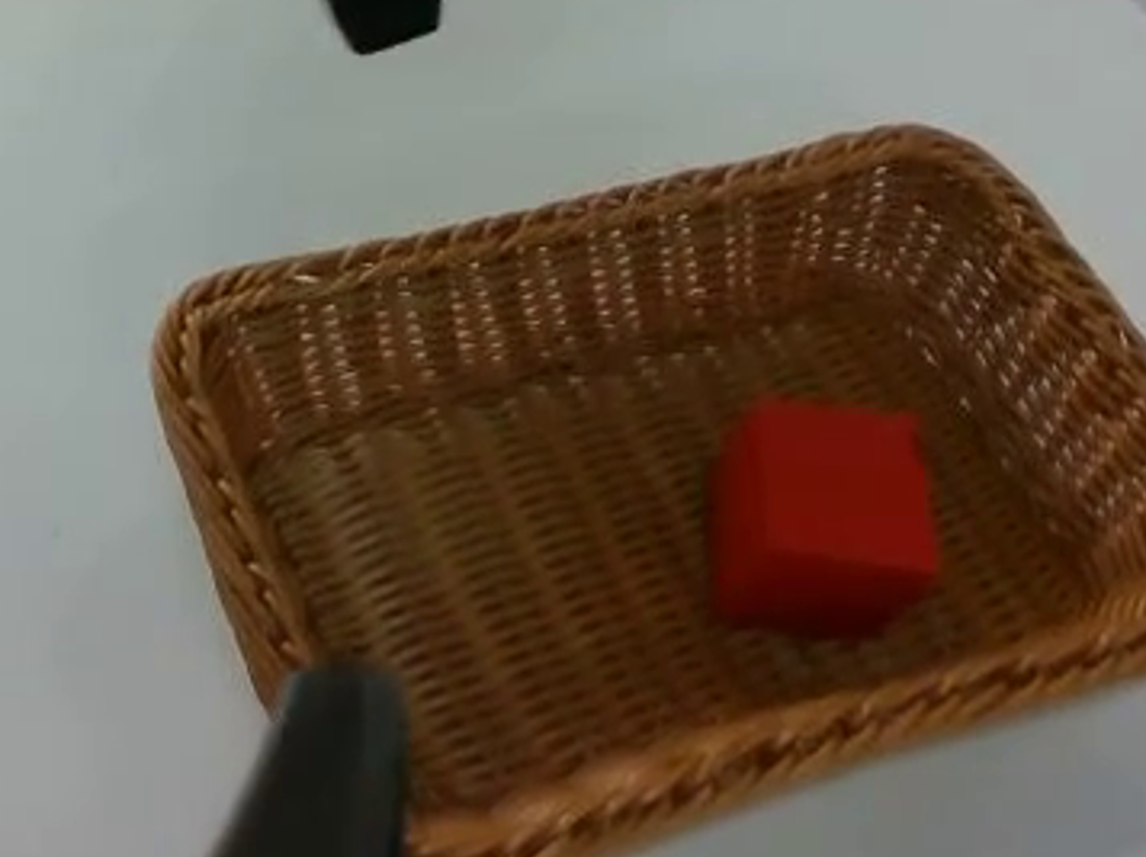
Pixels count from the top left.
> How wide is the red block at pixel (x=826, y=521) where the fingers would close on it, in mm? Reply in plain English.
The red block at pixel (x=826, y=521) has a width of 62 mm.
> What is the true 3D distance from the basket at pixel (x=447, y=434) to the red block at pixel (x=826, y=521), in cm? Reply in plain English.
From the basket at pixel (x=447, y=434) to the red block at pixel (x=826, y=521) it is 12.4 cm.
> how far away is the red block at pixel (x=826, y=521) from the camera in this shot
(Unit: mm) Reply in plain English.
The camera is separated from the red block at pixel (x=826, y=521) by 546 mm.
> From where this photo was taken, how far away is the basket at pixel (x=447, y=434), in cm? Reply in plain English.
The basket at pixel (x=447, y=434) lies at roughly 61.7 cm from the camera.
